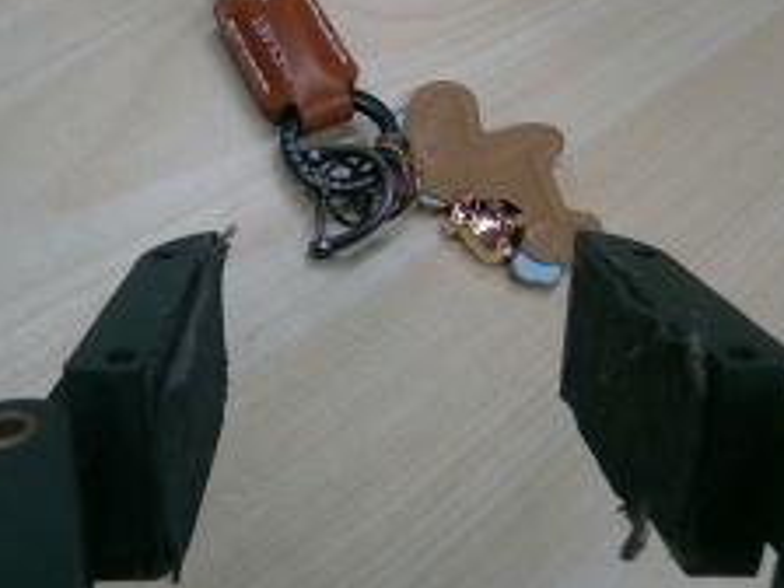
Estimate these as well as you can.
Which is the smaller object in reality, the small copper-coloured charm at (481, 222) or the brown tag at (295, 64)?
small copper-coloured charm

The brown tag doesn't move. Which way, right or left, does the keychain need to travel in the image to reach it?
left

From what you can see on screen, is the small copper-coloured charm up or down from the brown tag?
down

The small copper-coloured charm is fixed in place; which horizontal direction should the brown tag be shifted to reach it?
right

For the brown tag to reach the keychain, which vertical direction in the image does it need to move?
down

